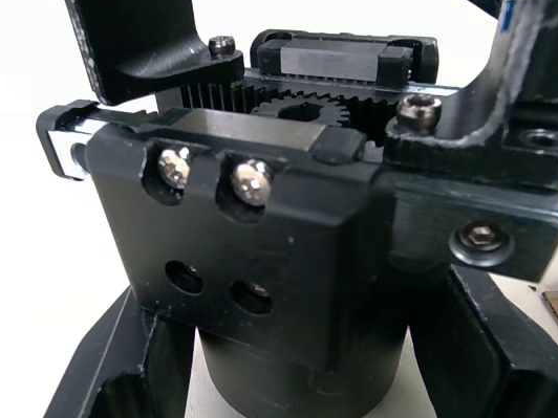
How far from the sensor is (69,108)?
62mm

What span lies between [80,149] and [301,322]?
4.1cm

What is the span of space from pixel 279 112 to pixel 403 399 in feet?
0.221

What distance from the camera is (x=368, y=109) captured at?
6.7 centimetres

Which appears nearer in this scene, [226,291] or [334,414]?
[226,291]

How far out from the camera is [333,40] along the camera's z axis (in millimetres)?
75

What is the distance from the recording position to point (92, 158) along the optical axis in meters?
0.053

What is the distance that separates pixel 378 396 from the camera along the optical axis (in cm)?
7.9

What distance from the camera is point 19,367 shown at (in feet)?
0.319

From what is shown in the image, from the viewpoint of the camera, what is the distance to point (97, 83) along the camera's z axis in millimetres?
63

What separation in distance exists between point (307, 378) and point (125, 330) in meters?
0.031

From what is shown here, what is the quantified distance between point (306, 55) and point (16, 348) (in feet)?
0.325

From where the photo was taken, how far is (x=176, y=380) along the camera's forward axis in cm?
6.9

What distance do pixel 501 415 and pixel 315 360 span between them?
0.093 ft

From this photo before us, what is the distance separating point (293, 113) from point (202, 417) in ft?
0.220

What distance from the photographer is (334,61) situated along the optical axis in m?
0.070

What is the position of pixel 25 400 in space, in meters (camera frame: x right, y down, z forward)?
(-0.058, 0.044, 0.091)

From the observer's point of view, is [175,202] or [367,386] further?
[367,386]

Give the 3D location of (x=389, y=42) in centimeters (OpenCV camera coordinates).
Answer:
(1.9, -2.8, 7.2)

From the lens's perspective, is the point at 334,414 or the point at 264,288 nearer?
the point at 264,288

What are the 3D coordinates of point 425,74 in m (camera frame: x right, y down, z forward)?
(0.025, -0.023, 0.071)
